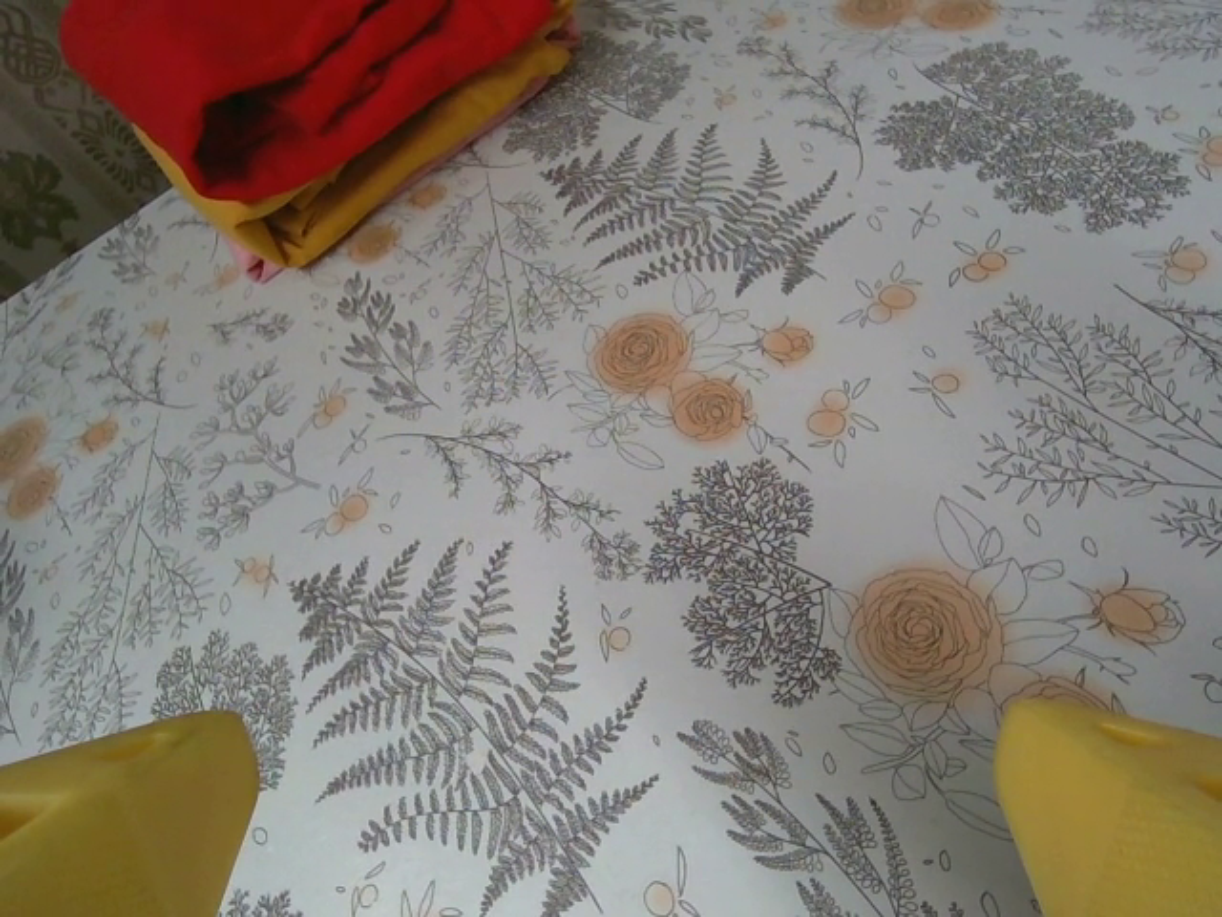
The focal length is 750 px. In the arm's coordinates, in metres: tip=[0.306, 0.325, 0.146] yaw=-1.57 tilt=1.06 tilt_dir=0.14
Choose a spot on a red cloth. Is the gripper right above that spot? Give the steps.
Red cloth: at (260, 94)
Going straight down, the gripper lands at: (747, 859)
Gap right in the picture ≈ -0.169 m
Gap up in the picture ≈ 0.299 m
Picture right, in the arm's axes = (cos(yaw), sin(yaw)) = (cos(-1.57), sin(-1.57)) = (0.001, -1.000)
Picture up, in the arm's axes = (-sin(yaw), cos(yaw)) = (1.000, 0.001)
Move = gap right × picture right + gap up × picture up = -0.169 × (0.001, -1.000) + 0.299 × (1.000, 0.001) = (0.299, 0.169) m
Goal = tip + move = (0.306, 0.325) + (0.299, 0.169) = (0.605, 0.494) m
Length of the move = √(0.299² + 0.169²) = 0.343 m
Lined up (within 0.02 m)? 0.343 ≥ 0.02, so no
